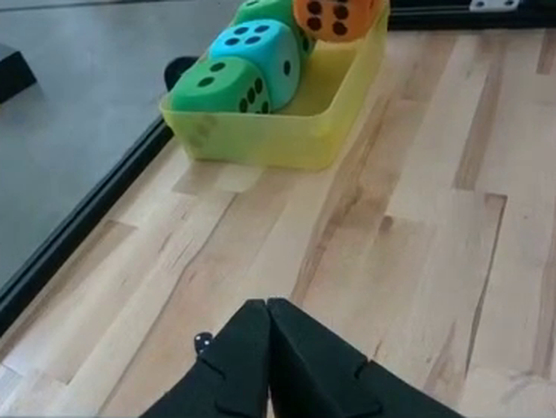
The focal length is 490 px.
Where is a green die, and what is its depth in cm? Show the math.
Pixel: (220, 85)
Edges: (175, 85), (265, 85)
Apparent span = 265 - 175 = 90 px
True span: about 9.4 cm
Depth = focal length * true span / apparent span = 490 * 9.4 / 90 = 51.2 cm
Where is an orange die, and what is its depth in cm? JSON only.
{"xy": [336, 20], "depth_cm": 44.8}
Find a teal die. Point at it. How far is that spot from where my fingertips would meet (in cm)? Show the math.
Where the fingertips would meet: at (267, 316), depth: about 11.0 cm
Teal die: at (256, 39), depth: about 52.1 cm
Ahead = object depth - fingertip depth = 52.1 - 11.0 = 41.1 cm
Right of the fingertips: about 2.7 cm
Down from the fingertips: about -22.3 cm
Total distance = sqrt(ahead^2 + right^2 + down^2) = sqrt(41.1^2 + 2.7^2 + (-22.3)^2) = 46.8 cm
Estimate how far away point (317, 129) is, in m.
0.435
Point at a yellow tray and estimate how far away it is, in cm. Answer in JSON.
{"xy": [294, 138], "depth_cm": 45.2}
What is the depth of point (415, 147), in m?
0.461
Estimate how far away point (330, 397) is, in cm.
6.4
